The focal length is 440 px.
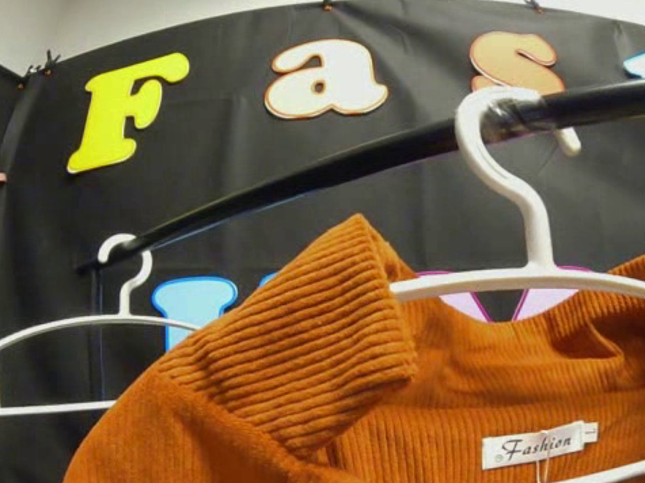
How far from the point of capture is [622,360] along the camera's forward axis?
0.171 meters

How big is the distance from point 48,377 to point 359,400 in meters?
0.891

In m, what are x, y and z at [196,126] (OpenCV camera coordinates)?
(-0.256, -0.278, 0.849)

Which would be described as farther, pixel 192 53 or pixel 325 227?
pixel 192 53

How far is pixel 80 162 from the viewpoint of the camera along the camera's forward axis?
863 mm

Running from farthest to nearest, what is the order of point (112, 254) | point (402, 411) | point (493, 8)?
point (493, 8)
point (112, 254)
point (402, 411)

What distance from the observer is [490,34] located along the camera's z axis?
0.834 metres

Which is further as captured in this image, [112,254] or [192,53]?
[192,53]

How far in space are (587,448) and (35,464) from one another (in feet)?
3.336

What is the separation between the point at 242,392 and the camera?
12.1 centimetres

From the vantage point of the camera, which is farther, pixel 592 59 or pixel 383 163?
pixel 592 59

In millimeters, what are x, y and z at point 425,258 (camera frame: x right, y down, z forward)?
(171, 29, 706)

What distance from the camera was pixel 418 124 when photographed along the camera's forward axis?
0.787 metres

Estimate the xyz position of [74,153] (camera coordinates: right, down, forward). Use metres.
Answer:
(-0.567, -0.255, 0.876)

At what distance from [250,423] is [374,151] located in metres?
0.161

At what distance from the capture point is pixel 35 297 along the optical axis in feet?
2.570

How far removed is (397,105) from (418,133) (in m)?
0.660

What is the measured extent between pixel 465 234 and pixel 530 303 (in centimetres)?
17.1

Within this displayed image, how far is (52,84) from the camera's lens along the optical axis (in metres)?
0.970

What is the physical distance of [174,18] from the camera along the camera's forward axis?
1038mm

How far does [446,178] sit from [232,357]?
68.7 centimetres

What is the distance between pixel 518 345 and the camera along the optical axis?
0.195 meters

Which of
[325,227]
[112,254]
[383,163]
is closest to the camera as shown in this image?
[383,163]
